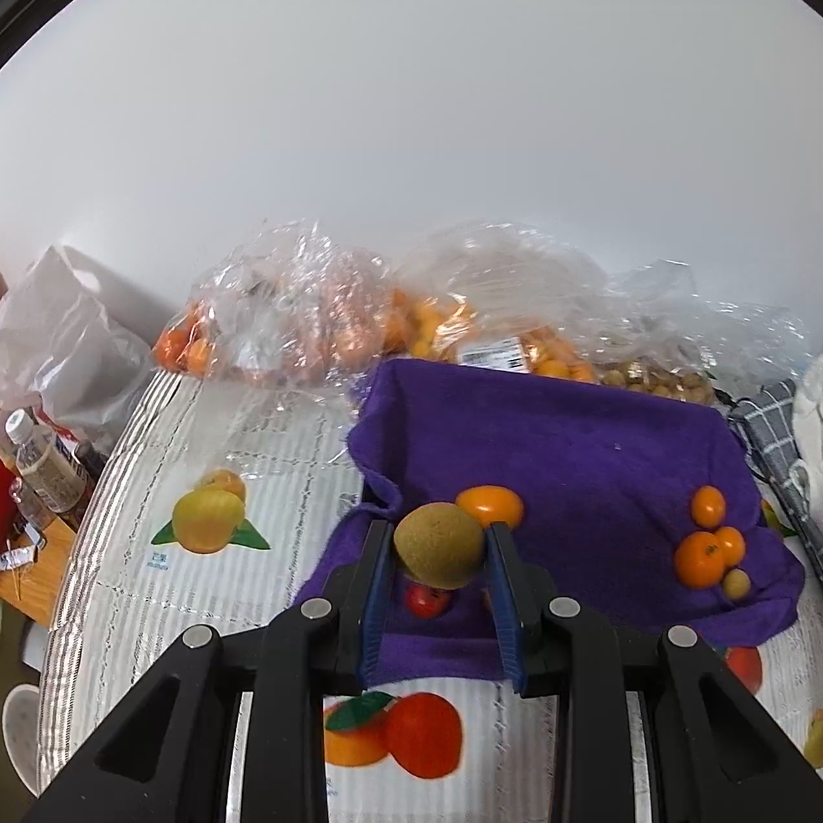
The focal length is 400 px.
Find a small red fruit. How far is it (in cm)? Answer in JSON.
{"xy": [427, 599], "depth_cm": 19.8}
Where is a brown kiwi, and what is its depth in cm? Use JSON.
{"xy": [440, 544], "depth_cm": 10.9}
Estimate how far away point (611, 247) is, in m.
0.353
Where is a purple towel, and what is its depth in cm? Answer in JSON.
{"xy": [567, 436], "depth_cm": 31.6}
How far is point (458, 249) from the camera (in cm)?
32.2
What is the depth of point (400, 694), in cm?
18.1
